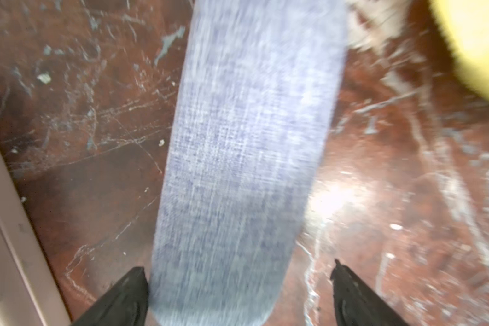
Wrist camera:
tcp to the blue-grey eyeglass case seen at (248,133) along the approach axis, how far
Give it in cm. 1.1 centimetres more.
